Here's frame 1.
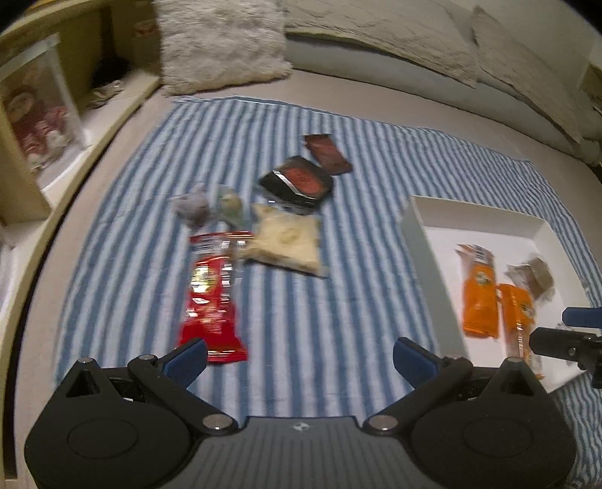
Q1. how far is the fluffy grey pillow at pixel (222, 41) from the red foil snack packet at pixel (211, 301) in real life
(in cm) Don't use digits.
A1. fifty-six centimetres

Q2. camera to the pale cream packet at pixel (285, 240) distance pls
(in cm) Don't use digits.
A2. twenty-eight centimetres

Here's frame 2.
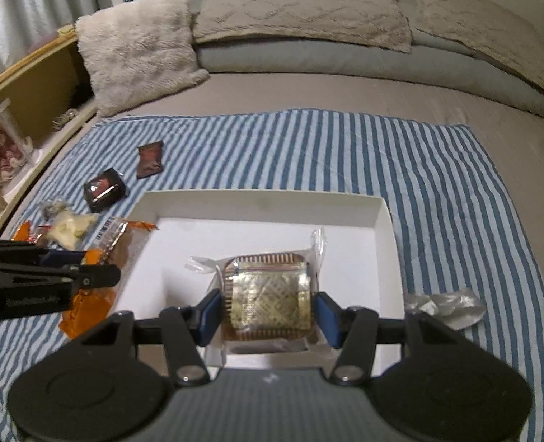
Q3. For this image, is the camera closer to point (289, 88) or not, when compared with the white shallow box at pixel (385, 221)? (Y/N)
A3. N

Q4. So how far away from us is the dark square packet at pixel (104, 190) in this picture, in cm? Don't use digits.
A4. thirty-eight centimetres

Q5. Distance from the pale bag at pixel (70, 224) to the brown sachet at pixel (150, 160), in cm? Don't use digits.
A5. eighteen centimetres

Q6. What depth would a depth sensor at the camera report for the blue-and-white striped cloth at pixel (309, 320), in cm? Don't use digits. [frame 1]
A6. twenty-six centimetres

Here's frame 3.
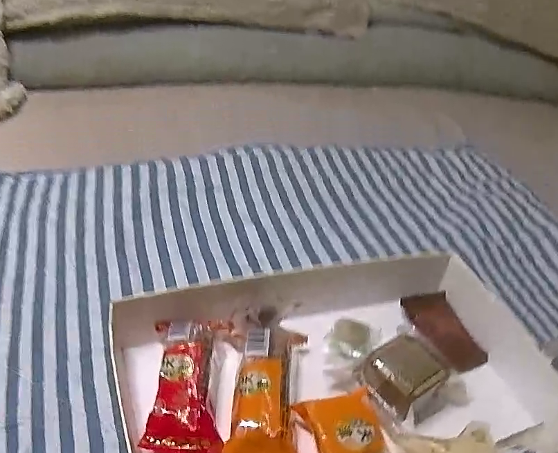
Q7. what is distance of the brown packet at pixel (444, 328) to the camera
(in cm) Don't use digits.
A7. forty-five centimetres

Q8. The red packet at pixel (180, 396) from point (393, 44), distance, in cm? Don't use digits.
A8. ninety-two centimetres

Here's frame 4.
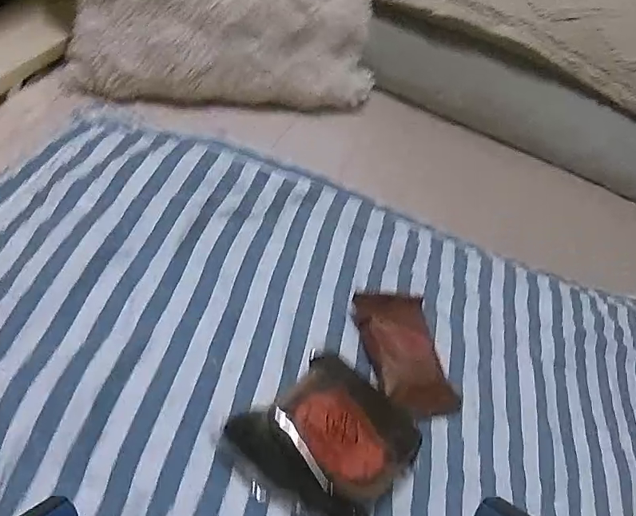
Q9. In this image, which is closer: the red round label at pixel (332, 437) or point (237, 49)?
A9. the red round label at pixel (332, 437)

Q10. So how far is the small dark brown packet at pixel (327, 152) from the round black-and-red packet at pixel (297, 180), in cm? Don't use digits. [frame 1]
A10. twelve centimetres

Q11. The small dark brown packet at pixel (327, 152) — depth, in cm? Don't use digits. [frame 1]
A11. forty-one centimetres

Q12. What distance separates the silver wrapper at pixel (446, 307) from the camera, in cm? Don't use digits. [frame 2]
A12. nineteen centimetres

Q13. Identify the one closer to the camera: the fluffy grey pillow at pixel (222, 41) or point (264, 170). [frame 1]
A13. point (264, 170)

